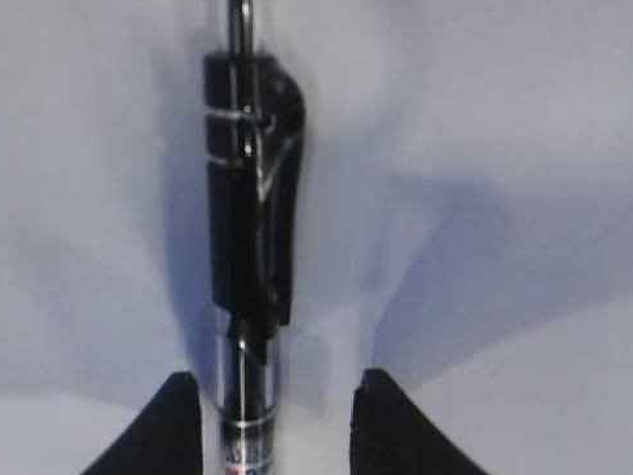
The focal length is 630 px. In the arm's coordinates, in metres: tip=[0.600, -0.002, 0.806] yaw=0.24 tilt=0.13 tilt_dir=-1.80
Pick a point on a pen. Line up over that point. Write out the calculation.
Pen: at (249, 268)
Spot straight below the gripper: (273, 388)
Offset right in the picture ≈ -0.004 m
Offset up in the picture ≈ 0.025 m
Picture right, in the arm's axes = (cos(yaw), sin(yaw)) = (cos(0.24), sin(0.24)) = (0.971, 0.238)
Picture up, in the arm's axes = (-sin(yaw), cos(yaw)) = (-0.238, 0.971)
Move = offset right * picture right + offset up * picture up = -0.004 * (0.971, 0.238) + 0.025 * (-0.238, 0.971) = (-0.010, 0.023) m
New position = tip + move = (0.600, -0.002) + (-0.010, 0.023) = (0.590, 0.021) m
Distance to move = sqrt((-0.010)^2 + 0.023^2) = 0.025 m
Lined up already (within 0.02 m)? 0.025 >= 0.02, so no
